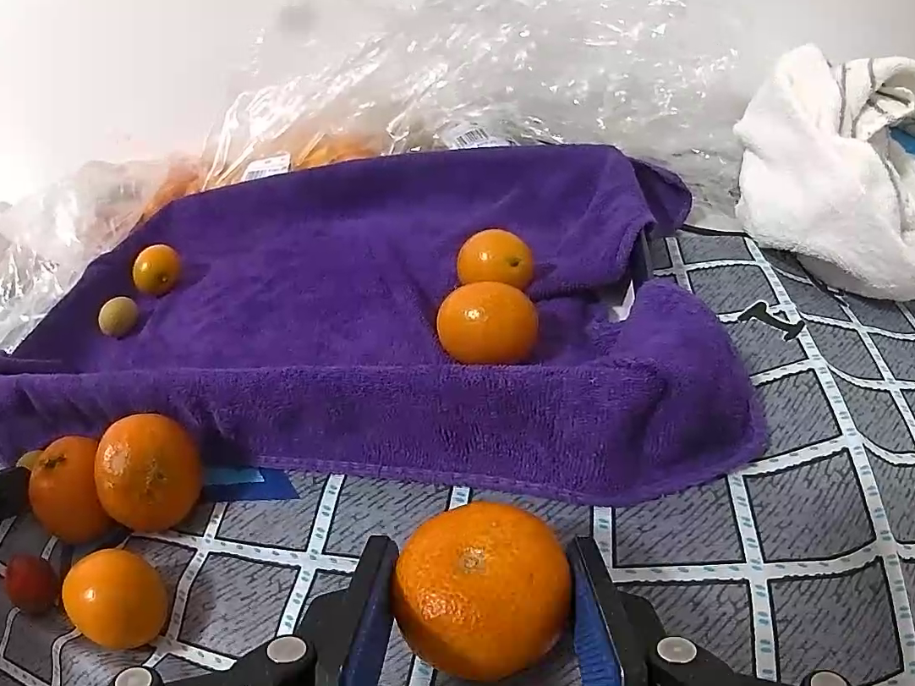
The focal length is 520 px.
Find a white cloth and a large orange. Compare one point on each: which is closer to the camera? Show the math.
White cloth: pixel (830, 183), depth ~ 18.0 cm
Large orange: pixel (482, 577), depth ~ 9.7 cm
Compare the depths: 9.7 < 18.0
Closer to the camera: large orange
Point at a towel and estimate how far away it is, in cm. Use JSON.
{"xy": [294, 348], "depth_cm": 21.6}
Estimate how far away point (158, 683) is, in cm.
6.3
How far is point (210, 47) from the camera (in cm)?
36.1
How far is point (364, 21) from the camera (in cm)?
33.3
